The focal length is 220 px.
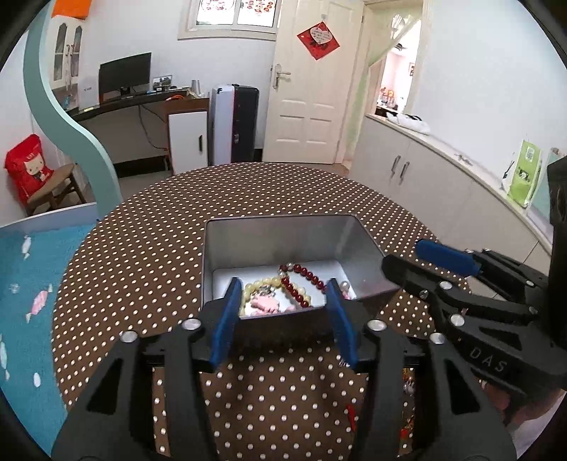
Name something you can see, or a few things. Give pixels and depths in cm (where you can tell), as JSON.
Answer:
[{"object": "round table", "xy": [141, 255], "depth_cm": 21.3}, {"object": "dark red bead bracelet", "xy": [304, 279]}, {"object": "open metal tin", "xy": [283, 241], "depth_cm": 20.8}, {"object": "small pink charm", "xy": [264, 303], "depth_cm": 19.0}, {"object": "pale yellow bead bracelet", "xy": [262, 283]}]

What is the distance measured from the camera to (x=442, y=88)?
3.025 ft

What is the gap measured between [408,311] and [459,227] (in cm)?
77.9

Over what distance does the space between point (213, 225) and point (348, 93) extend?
2.316 metres

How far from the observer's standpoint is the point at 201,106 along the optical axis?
1181mm

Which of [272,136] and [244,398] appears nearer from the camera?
[244,398]

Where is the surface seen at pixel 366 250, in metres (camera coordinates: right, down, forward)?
(0.076, 0.020, 0.191)

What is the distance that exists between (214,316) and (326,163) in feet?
8.124

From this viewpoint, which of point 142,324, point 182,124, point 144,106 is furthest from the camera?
point 144,106

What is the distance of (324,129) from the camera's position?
2.090m

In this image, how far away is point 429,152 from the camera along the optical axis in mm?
783

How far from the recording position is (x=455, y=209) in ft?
2.315

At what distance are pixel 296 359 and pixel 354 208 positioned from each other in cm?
26.1

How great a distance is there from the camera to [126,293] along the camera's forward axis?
0.564 feet

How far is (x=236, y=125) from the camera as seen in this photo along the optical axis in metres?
1.487

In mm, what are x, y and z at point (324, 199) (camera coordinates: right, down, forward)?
(67, -48, 356)

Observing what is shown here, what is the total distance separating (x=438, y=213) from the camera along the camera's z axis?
79.3 centimetres

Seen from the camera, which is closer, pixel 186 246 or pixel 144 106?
pixel 186 246
